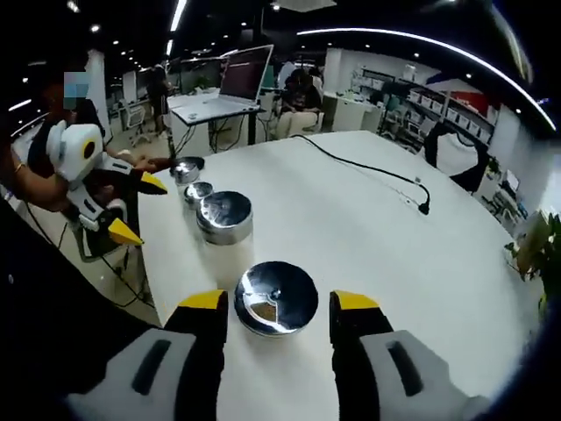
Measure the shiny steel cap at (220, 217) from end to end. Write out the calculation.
Physical size: about 5.1 cm
Opposite edges: (197, 217), (252, 217)
Size in the image = 252 - 197 = 55 px
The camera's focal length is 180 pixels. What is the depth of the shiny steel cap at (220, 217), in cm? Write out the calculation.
Depth = focal length * physical size / size in the image = 180 * 5.1 / 55 = 16.7 cm
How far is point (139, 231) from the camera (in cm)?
28.8
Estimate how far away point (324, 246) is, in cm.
30.0
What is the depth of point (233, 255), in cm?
17.4
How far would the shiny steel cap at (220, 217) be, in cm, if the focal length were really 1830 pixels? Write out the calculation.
Depth = focal length * physical size / size in the image = 1830 * 5.1 / 55 = 169.7 cm
